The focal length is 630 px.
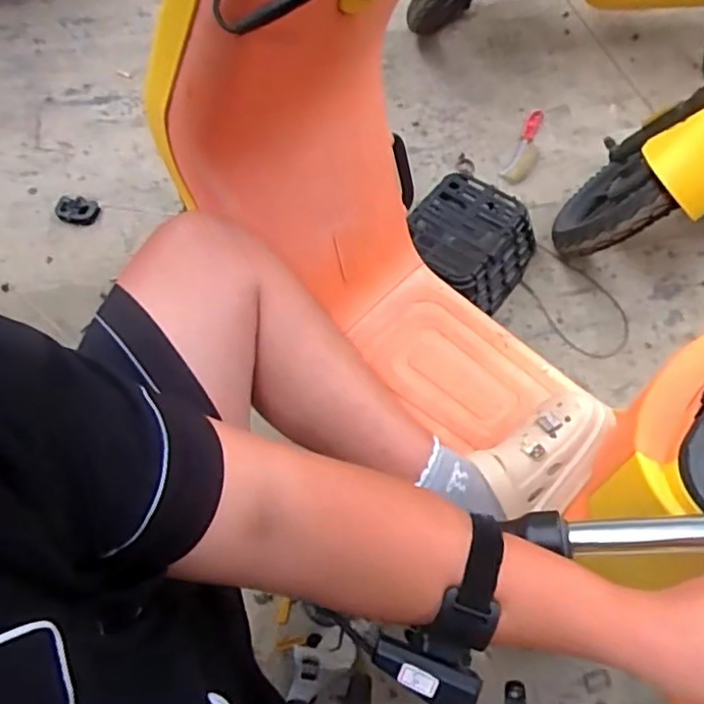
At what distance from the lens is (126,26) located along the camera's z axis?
5.115ft

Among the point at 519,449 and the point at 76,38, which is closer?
the point at 519,449

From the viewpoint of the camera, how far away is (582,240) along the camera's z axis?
1163mm

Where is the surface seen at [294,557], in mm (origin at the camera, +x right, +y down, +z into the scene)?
(-35, 125, 382)

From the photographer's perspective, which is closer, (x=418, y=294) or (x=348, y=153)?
(x=348, y=153)

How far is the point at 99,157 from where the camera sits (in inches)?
54.92

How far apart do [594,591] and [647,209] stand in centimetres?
88.2

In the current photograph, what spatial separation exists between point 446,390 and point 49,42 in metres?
1.31

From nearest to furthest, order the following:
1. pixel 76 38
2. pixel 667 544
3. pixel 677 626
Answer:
pixel 677 626, pixel 667 544, pixel 76 38

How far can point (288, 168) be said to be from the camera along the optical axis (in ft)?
2.30

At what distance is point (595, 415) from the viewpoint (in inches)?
28.91

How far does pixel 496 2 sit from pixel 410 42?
319 millimetres

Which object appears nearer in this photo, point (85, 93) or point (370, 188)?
point (370, 188)

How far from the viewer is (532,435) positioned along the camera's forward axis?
0.74 meters

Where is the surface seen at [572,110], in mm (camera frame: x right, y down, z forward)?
(546, -597, 1558)

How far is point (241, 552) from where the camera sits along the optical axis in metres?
0.37

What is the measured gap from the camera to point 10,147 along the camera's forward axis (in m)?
1.39

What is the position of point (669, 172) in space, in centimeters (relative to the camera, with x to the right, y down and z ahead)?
(53.4, -30.1, 105.8)

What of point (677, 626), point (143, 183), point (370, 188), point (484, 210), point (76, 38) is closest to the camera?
point (677, 626)

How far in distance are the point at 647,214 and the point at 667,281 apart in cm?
30.9

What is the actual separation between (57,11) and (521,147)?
1181mm

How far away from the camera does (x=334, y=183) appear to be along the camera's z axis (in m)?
0.76

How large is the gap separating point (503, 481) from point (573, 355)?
0.61 metres
